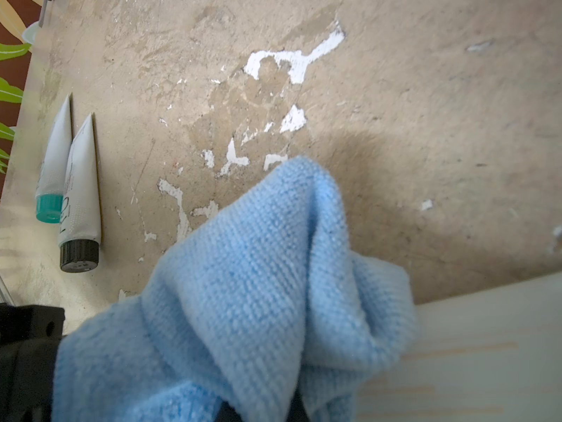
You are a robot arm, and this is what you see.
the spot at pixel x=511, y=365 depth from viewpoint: 8.6 cm
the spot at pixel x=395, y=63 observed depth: 11.3 cm
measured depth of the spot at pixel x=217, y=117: 16.0 cm
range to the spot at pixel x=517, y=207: 9.1 cm
